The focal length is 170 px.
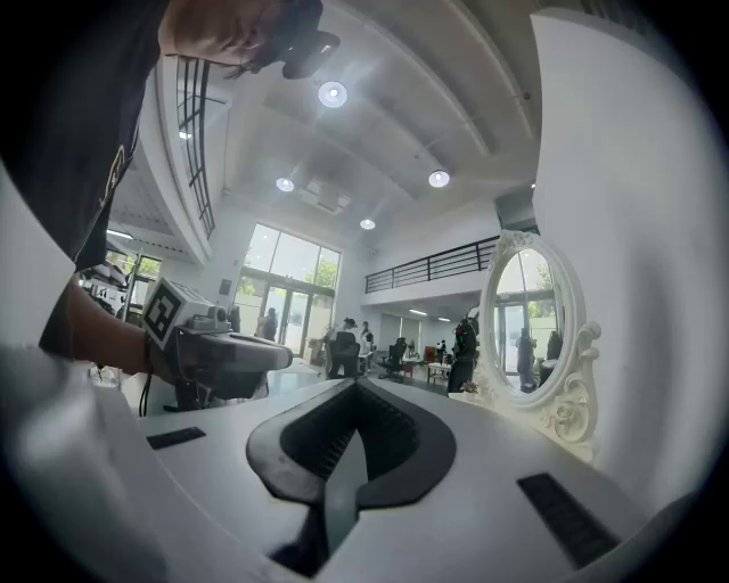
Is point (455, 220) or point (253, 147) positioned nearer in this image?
point (253, 147)

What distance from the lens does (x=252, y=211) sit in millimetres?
4697

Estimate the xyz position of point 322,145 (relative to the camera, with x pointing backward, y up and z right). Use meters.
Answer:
(-3.362, 3.523, -0.946)

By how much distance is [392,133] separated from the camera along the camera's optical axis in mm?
3143

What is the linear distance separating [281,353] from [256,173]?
5.775 meters

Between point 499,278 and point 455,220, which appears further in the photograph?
point 455,220

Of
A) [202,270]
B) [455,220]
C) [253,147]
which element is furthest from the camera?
[455,220]

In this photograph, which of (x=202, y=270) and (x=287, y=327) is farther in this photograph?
(x=287, y=327)

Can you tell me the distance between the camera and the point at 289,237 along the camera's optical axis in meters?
5.490

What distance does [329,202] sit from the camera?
4871 millimetres

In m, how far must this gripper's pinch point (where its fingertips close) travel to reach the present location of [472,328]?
1.973

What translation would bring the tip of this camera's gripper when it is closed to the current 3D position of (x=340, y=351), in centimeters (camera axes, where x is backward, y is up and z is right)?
(-247.1, -86.6, -33.9)

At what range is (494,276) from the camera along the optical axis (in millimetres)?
745

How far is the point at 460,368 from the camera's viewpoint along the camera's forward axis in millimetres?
1571

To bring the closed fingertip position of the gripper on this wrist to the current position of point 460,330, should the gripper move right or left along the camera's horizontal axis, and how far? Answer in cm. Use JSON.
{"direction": "right", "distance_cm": 109.2}

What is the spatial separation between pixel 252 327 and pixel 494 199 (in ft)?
26.263

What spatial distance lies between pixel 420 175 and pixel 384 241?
2919 millimetres

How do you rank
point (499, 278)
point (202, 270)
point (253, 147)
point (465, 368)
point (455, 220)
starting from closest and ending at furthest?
point (499, 278), point (465, 368), point (253, 147), point (202, 270), point (455, 220)

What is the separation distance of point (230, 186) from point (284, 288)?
12.160 ft

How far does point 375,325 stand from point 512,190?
631.6cm

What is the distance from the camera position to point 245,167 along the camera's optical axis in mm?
3634

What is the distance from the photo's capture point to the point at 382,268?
247.95 inches

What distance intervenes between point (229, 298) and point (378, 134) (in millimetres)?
5683

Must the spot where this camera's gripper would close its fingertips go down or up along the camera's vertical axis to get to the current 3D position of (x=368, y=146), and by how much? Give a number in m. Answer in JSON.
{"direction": "up", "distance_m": 3.578}

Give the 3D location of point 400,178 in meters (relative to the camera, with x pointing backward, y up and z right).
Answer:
(-4.210, 3.137, 1.046)

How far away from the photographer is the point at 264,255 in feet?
16.277

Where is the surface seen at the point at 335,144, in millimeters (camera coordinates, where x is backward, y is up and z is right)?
(-3358, 3528, -642)
